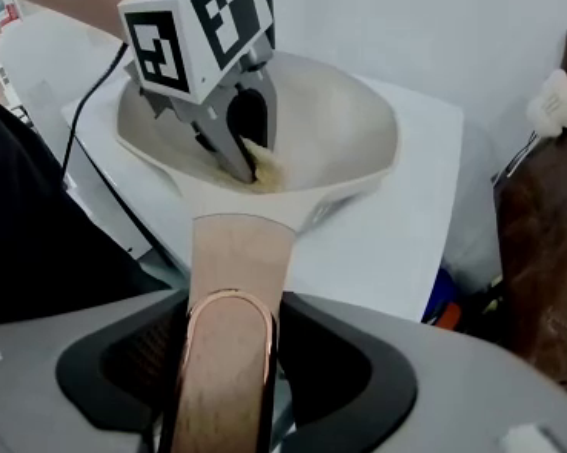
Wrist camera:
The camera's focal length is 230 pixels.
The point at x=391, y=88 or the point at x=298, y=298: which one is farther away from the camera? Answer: point at x=391, y=88
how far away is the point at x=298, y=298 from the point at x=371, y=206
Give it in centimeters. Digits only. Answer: 13
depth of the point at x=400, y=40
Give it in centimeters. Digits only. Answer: 30
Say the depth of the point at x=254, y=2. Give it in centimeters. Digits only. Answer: 11
